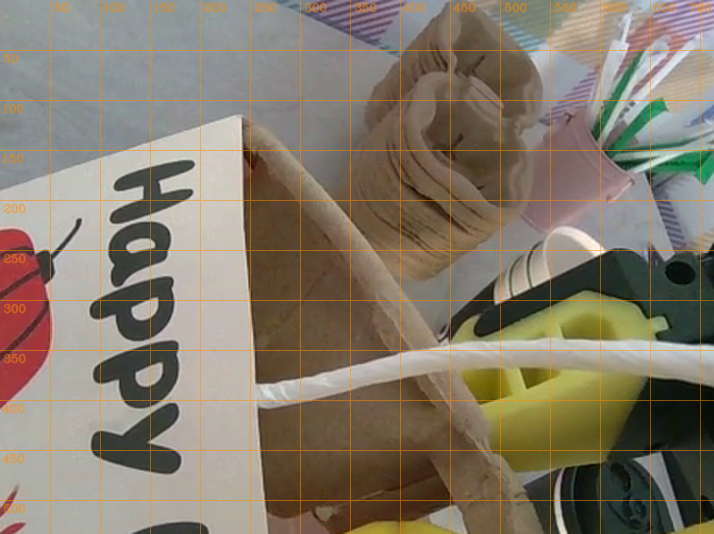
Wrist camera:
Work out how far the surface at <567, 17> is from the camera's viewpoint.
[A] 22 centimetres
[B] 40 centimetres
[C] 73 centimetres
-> C
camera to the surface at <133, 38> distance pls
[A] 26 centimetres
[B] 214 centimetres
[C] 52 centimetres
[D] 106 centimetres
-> C
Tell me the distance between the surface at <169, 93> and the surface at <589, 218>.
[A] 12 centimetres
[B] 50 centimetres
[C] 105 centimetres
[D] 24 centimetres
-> B
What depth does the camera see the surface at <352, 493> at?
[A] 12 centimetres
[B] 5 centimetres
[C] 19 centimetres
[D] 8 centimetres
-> A
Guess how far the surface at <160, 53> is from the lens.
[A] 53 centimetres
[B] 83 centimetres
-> A
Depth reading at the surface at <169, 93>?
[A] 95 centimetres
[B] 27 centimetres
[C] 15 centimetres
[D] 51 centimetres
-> D
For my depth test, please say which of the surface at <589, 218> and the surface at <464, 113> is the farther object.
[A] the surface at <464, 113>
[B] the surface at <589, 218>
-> B
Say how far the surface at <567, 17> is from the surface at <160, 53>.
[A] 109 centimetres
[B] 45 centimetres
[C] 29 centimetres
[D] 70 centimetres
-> B
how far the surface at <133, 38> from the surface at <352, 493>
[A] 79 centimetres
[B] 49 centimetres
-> B
